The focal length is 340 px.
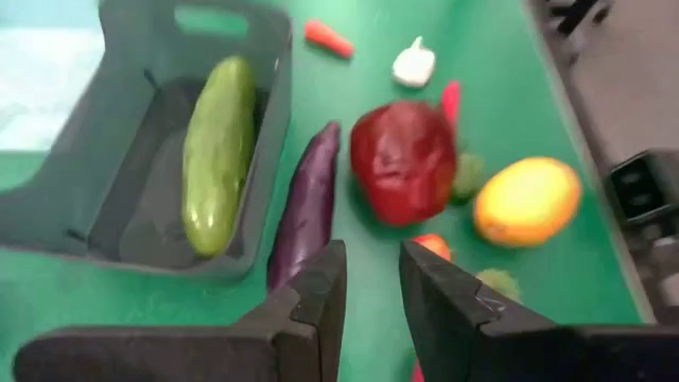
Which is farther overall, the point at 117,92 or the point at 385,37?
the point at 385,37

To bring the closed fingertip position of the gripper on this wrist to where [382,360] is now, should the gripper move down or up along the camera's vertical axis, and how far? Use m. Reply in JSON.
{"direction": "down", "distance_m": 0.091}

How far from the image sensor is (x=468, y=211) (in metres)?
0.27

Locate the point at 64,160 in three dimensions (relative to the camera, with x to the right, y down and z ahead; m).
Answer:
(-0.182, -0.022, 0.222)

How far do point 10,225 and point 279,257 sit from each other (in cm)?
14.8

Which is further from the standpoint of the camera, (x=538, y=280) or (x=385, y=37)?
(x=385, y=37)

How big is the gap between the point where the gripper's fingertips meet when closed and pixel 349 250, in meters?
0.15

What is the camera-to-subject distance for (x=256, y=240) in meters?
0.24

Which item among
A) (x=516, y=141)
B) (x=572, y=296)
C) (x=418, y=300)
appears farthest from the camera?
(x=516, y=141)

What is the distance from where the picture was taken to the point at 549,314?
24.4 centimetres

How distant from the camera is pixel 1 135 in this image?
0.28 metres

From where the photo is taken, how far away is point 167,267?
23.9 centimetres

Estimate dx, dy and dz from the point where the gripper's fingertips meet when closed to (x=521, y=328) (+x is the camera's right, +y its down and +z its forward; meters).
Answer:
(0.020, 0.003, -0.053)

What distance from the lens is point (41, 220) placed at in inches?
8.26

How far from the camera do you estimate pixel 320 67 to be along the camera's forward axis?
1.084ft

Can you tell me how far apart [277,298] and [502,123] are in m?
0.30

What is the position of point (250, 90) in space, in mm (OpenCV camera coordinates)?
(-73, -83, 273)

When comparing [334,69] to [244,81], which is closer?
[244,81]

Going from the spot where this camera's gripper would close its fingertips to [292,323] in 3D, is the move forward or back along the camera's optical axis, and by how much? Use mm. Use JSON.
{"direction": "back", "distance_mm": 51}

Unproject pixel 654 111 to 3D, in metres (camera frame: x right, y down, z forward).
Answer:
(1.297, -0.344, 1.415)

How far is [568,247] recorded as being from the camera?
0.27 metres

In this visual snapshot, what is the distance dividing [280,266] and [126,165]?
0.16 m

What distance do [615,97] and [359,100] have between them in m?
1.63

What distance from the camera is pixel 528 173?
9.03 inches

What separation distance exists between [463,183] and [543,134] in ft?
0.37

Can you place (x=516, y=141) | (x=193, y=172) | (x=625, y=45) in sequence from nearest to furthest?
(x=193, y=172)
(x=516, y=141)
(x=625, y=45)

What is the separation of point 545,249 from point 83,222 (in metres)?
0.34
